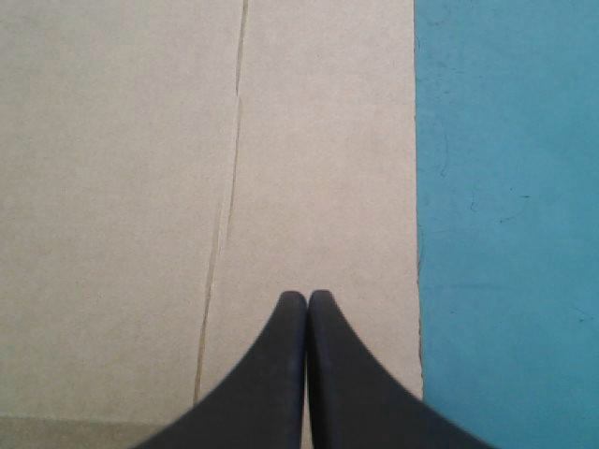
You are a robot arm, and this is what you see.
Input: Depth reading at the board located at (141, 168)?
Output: around 25.2 cm
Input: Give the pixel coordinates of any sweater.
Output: sweater not visible
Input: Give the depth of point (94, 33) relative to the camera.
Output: around 28.1 cm
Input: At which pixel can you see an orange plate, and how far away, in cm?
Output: no orange plate in view
